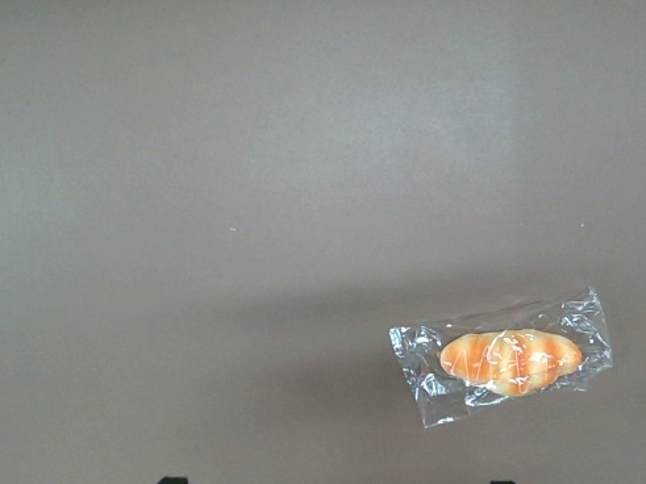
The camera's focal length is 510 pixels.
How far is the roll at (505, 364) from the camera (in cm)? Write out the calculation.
Real size ≈ 13.1 cm
Opposite edges: (442, 369), (582, 358)
Size in pixels = √((582 − 442)² + (369 − 358)²) = 140 px
Depth = focal length × real size ÷ size in pixels = 510 × 13.1 ÷ 140 = 47.7 cm
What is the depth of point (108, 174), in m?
0.489
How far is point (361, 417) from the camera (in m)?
0.524
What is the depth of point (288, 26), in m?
0.460
